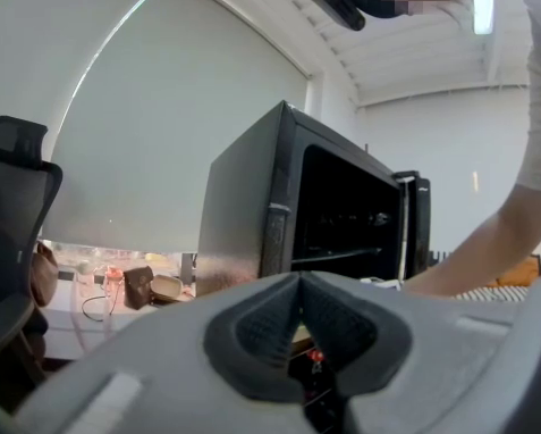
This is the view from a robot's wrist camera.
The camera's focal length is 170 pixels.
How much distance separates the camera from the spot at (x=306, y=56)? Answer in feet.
4.1 feet
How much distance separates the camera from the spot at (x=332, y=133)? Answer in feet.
0.6 feet
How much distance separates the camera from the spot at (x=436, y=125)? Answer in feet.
4.3 feet
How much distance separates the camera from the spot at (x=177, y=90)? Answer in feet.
2.5 feet
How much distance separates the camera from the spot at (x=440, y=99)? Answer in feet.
3.9 feet
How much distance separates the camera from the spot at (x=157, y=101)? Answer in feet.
2.4 feet
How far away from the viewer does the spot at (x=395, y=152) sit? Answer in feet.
5.6 feet
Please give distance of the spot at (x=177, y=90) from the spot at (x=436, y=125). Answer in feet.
8.7 feet
